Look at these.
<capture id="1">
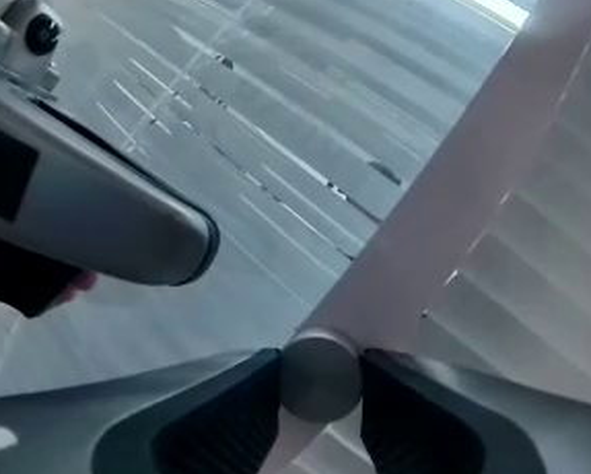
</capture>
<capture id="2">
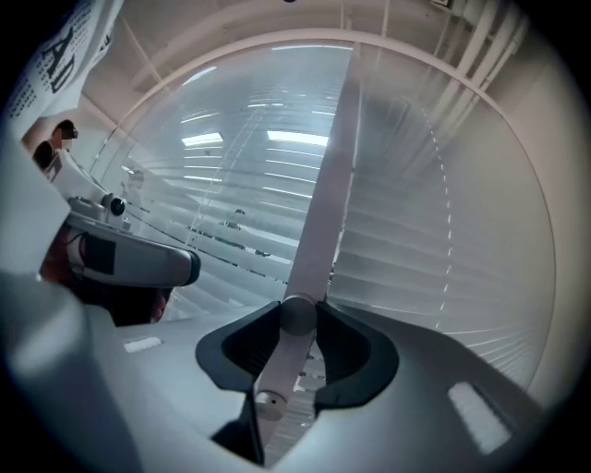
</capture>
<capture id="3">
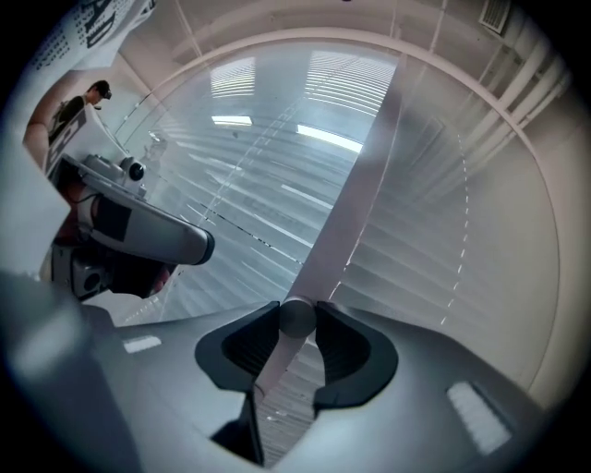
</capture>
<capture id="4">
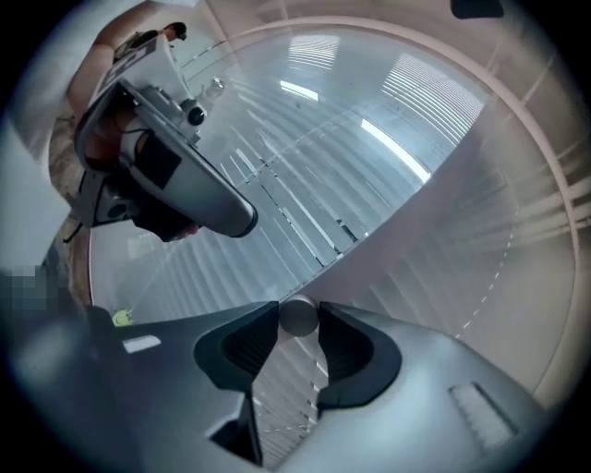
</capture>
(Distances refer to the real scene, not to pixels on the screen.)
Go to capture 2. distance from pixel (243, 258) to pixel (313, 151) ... 0.192 metres
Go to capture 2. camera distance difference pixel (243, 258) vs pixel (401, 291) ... 0.045 metres
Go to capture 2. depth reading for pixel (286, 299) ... 0.100 metres
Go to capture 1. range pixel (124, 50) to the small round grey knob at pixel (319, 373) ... 0.286 metres
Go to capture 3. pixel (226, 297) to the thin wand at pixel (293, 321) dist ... 0.111 metres
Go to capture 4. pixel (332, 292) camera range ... 0.115 metres
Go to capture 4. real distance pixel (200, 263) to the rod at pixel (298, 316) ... 0.177 metres
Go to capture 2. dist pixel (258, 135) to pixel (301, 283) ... 0.269 metres
